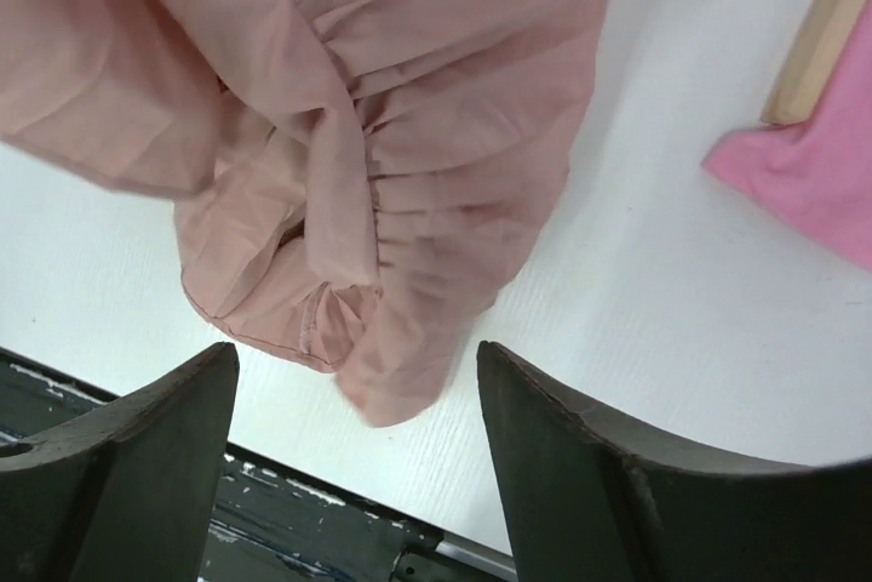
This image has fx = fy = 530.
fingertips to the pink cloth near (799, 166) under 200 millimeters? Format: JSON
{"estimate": false}
